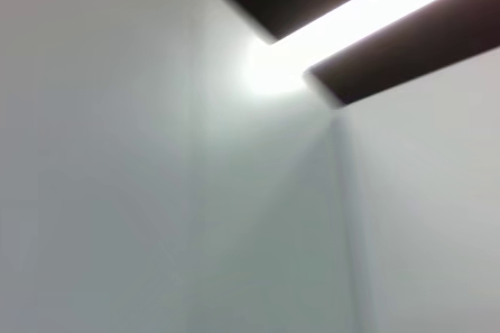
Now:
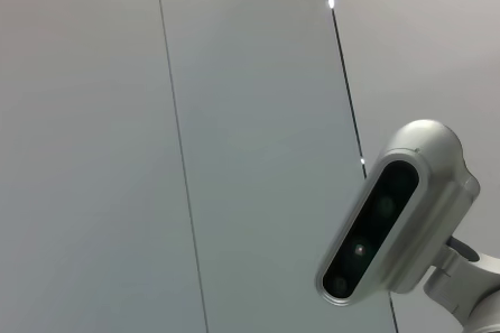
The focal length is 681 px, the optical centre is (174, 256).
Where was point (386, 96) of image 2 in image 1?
[374, 319]
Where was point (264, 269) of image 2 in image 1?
out of view
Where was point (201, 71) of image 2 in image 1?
[205, 268]
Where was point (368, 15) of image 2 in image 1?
[366, 244]
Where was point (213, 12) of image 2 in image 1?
[225, 220]
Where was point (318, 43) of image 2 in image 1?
[318, 260]
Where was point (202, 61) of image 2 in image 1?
[208, 259]
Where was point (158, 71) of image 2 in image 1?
[166, 262]
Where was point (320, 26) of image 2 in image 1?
[321, 245]
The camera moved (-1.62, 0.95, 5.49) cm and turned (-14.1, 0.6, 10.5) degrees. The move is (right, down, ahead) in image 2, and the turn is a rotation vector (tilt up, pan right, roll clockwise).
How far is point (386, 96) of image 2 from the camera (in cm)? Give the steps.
Same point in image 1: (374, 319)
Lens distortion: small
With the camera's turn undone = (374, 319) rotated by (14.1, -0.6, -10.5) degrees = (362, 114)
Disparity in x = 362 - 386 = -24 px
Pixels from centre = 362 - 174 = 188 px
Depth = (focal length * move right - pixels from centre * move ahead) / disparity = (681 * (-1.62) - 188 * 5.49) / (-24) = (-1103.22 - 1032.12) / (-24) = -2135.34 / (-24) = 89.0 cm
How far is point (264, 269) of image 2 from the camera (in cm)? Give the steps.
Same point in image 1: out of view, so can't triangulate
Depth: about 72.8 cm
